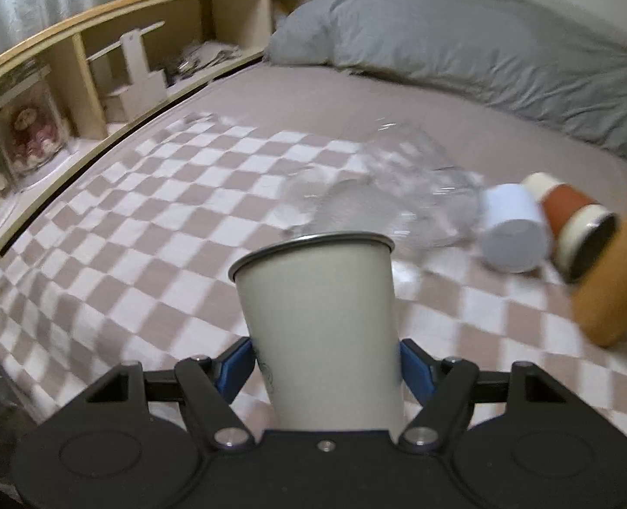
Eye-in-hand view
Operator: What's the depth to pixel (173, 362)? (in cm) Tell me briefly.
Robot: 22.1 cm from the camera.
Operator: What's the depth to pixel (249, 347)? (in cm) Tell me briefly.
Robot: 12.5 cm from the camera.
Operator: What's the depth to pixel (553, 213)? (in cm) Tell me briefly.
Robot: 23.9 cm from the camera.
Operator: What's the depth to pixel (391, 166)? (in cm) Tell me briefly.
Robot: 28.4 cm from the camera.
Operator: What's the depth to pixel (605, 267)? (in cm) Tell me briefly.
Robot: 18.2 cm from the camera.
Operator: What's the depth to pixel (292, 353)? (in cm) Tell me briefly.
Robot: 10.7 cm from the camera.
Operator: 100 cm — is pixel (324, 121) closer than that to the camera? (Y/N)
Robot: Y
Operator: need distance pixel (391, 166) to pixel (605, 267)
(in cm) Tell me briefly.
Robot: 21.4 cm or so.
